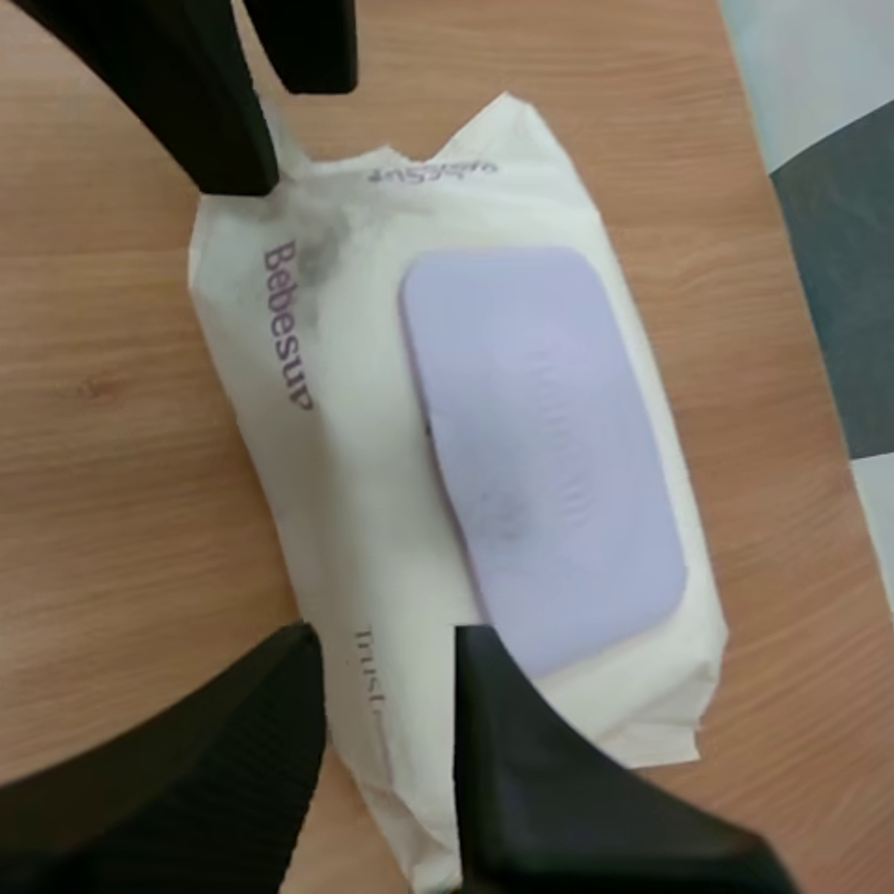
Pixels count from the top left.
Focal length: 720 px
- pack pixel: (328, 431)
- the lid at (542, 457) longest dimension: 11.1 centimeters
